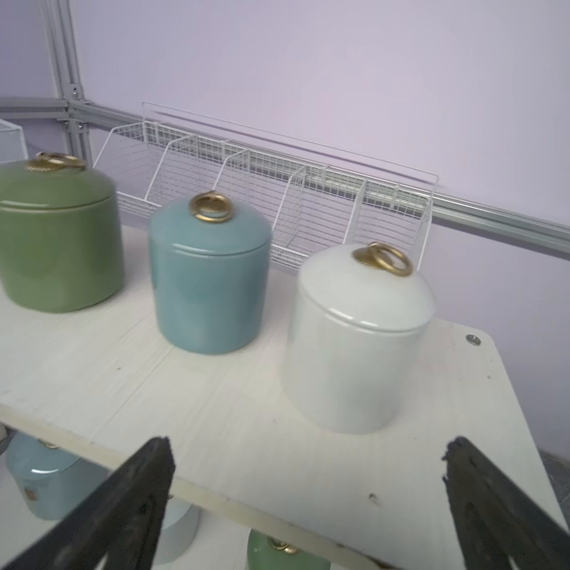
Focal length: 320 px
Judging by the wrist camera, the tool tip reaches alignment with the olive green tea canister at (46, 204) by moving up.
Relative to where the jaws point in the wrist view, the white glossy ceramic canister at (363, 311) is 0.3 inches up.
